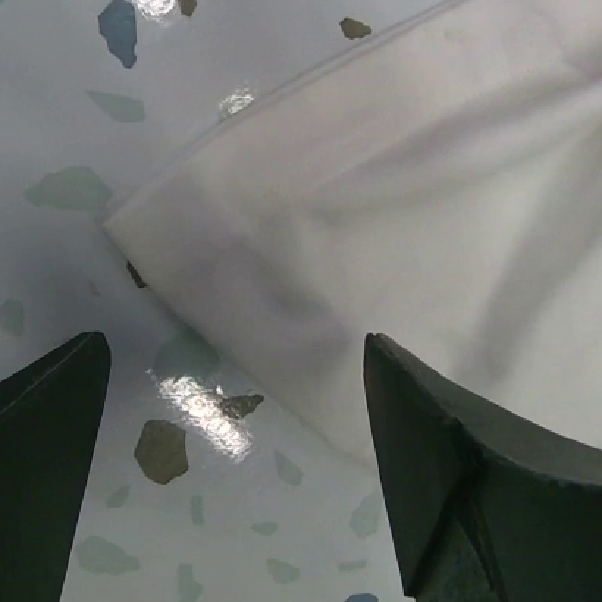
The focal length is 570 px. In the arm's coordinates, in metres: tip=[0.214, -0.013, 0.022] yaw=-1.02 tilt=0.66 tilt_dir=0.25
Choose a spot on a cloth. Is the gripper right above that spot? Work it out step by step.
Cloth: at (488, 190)
Spot straight below the gripper: (224, 330)
Error right in the picture ≈ 0.081 m
Error up in the picture ≈ 0.038 m
Picture right, in the arm's axes = (cos(yaw), sin(yaw)) = (cos(-1.02), sin(-1.02)) = (0.523, -0.852)
Picture up, in the arm's axes = (-sin(yaw), cos(yaw)) = (0.852, 0.523)
Move = error right × picture right + error up × picture up = 0.081 × (0.523, -0.852) + 0.038 × (0.852, 0.523) = (0.075, -0.049) m
Target = tip + move = (0.214, -0.013) + (0.075, -0.049) = (0.289, -0.062) m
Distance to move = √(0.075² + (-0.049)²) = 0.090 m
Lined up (within 0.02 m)? 0.090 ≥ 0.02, so no
